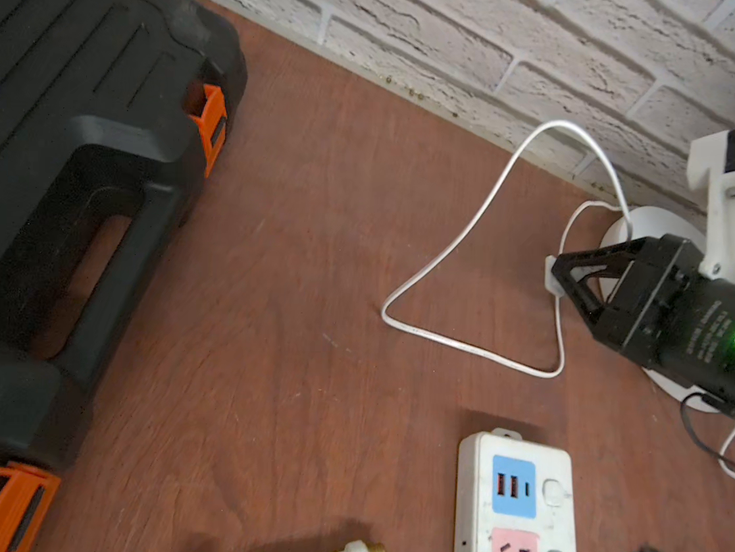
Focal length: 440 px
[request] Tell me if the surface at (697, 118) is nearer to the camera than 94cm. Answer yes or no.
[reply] yes
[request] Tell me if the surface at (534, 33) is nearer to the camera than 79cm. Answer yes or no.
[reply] yes
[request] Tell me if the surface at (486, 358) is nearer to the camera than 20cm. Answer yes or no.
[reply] no
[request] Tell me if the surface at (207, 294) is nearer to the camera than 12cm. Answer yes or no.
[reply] no
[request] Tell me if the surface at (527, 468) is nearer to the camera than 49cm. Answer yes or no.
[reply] yes
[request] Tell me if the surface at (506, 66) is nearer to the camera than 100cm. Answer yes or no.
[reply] yes
